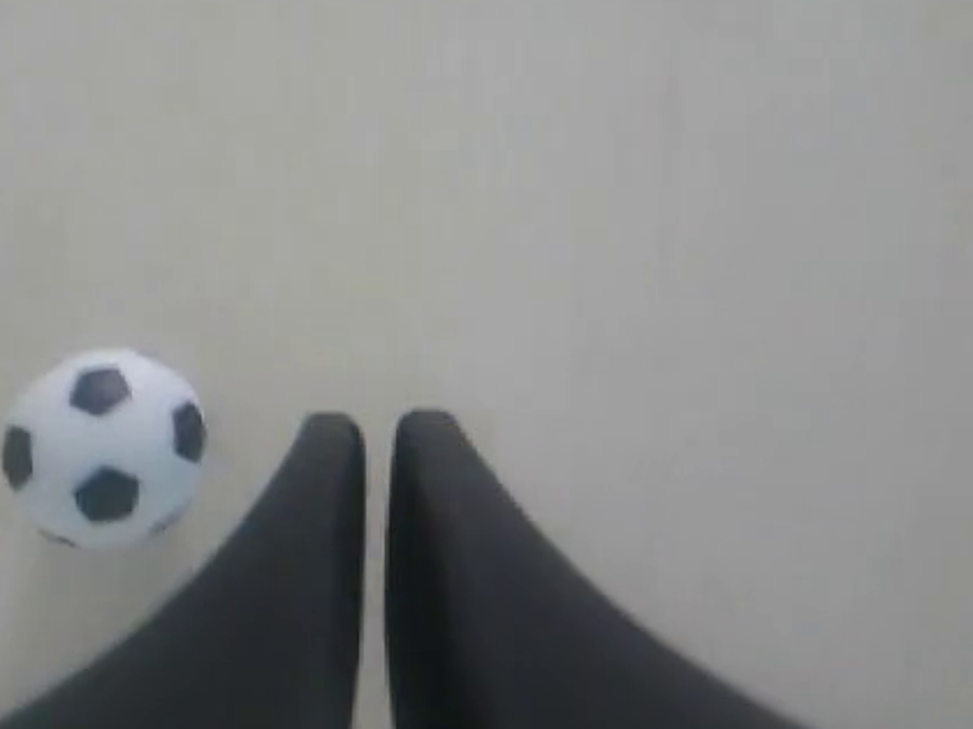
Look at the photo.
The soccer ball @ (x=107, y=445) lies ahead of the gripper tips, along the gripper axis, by 6.2 centimeters.
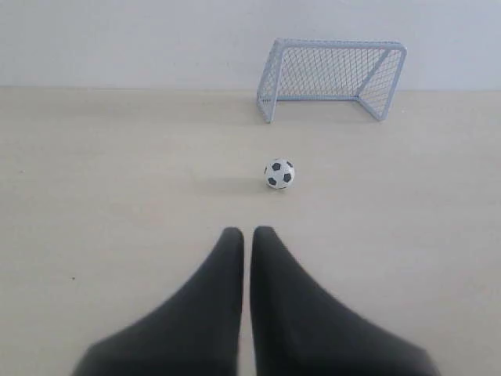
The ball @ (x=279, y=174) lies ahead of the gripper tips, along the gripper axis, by 30.2 centimeters.
